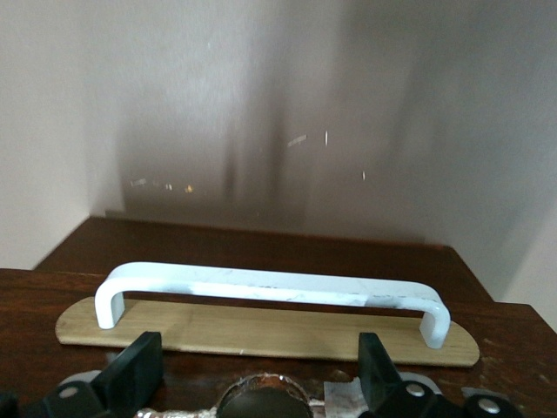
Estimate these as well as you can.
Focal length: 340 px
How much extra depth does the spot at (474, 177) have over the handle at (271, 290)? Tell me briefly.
Estimated 0.144 meters.
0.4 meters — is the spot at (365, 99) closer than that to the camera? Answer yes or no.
Yes
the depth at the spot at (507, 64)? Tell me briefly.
0.248 meters.
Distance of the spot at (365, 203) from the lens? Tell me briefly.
About 0.301 meters from the camera.
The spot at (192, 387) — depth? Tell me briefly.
Approximately 0.147 meters.
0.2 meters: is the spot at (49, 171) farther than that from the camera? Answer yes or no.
Yes
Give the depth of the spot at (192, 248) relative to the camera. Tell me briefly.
About 0.273 meters.
